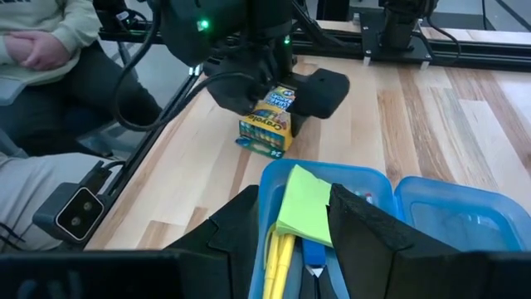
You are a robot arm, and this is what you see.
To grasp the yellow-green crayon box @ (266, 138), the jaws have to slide left.
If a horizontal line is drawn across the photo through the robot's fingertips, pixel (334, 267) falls below it.
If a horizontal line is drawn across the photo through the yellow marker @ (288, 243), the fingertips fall above it.
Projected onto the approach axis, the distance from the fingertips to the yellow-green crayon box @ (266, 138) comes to 24 centimeters.
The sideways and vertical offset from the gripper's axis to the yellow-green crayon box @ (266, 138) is 1 centimeter to the left and 5 centimeters down.
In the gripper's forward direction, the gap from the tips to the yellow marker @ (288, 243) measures 12 centimeters.
